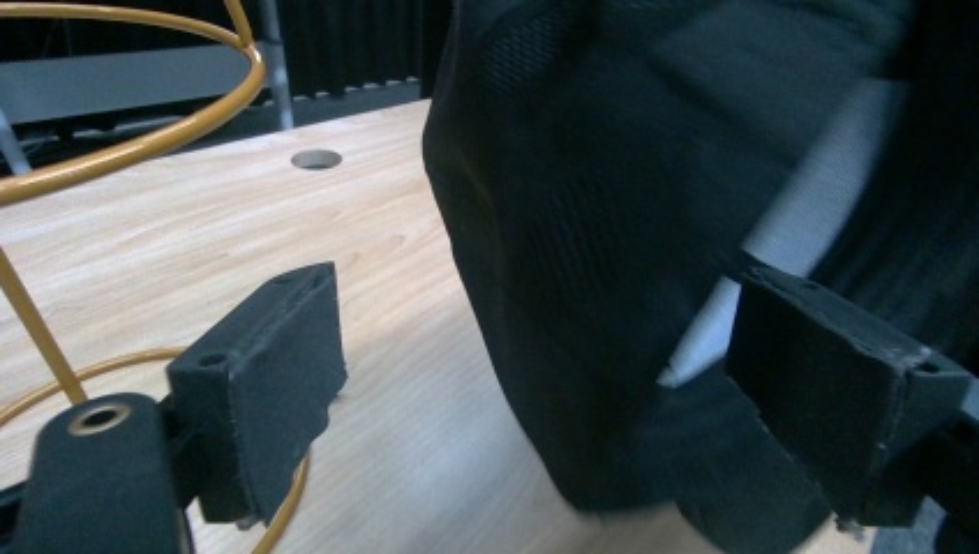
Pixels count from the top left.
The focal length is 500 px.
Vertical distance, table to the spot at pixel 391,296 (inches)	0
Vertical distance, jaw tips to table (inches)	6
